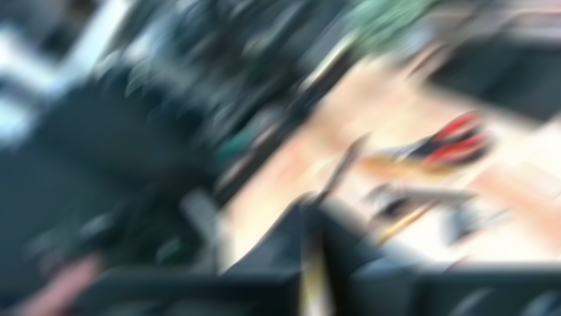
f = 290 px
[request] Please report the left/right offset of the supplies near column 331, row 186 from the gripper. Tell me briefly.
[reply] Probably 7.2 cm to the right.
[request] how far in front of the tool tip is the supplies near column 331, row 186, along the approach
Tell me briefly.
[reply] About 37.0 cm.
